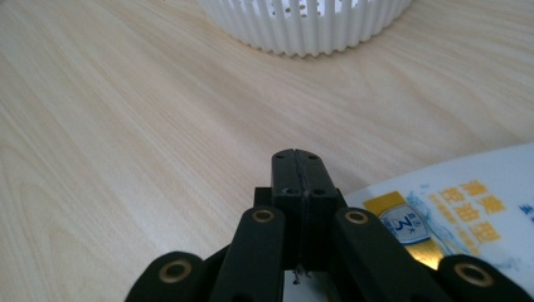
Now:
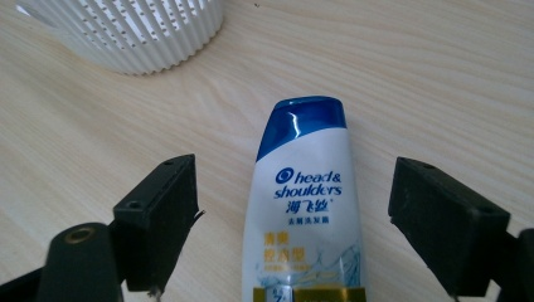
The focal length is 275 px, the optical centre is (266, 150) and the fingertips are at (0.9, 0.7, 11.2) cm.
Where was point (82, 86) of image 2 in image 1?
[223, 67]
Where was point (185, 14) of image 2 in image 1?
out of view
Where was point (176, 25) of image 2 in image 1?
out of view
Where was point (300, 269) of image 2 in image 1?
out of view
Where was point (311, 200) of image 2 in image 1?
out of view
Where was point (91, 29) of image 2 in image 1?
out of view
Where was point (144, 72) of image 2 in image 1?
[307, 53]
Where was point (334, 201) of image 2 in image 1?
out of view
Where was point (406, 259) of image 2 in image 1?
out of view
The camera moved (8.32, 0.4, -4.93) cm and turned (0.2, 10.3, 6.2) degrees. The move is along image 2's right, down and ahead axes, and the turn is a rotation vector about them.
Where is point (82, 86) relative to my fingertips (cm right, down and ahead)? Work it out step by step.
Same point in image 1: (223, 67)
Lens distortion: small
Without the rotation = (223, 67) rotated by (-0.2, -10.3, -6.2) degrees = (161, 72)
Parallax in x = 161 - 82 = 79 px
Pixels from centre = 161 - 266 = -105 px
Depth = (focal length * move right - pixels from centre * move ahead) / parallax = (275 * 8.32 - (-105) * (-4.93)) / 79 = (2288 - 517.65) / 79 = 1770.35 / 79 = 22.4 cm
Right of the camera: about -15.2 cm
Down from the camera: about -5.3 cm
From the fingertips = (right, down, depth) - fingertips = (-15.2, -5.3, 22.4) - (0.9, 0.7, 11.2) = (-16.1, -6.0, 11.2) cm
Between the fingers? no
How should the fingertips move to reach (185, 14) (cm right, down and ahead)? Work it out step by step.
Same point in image 1: out of view, so can't triangulate
Estimated depth: about 18.1 cm
Right of the camera: about -5.4 cm
Down from the camera: about -9.1 cm
From the fingertips = (right, down, depth) - fingertips = (-5.4, -9.1, 18.1) - (0.9, 0.7, 11.2) = (-6.3, -9.8, 6.9) cm
Between the fingers? no
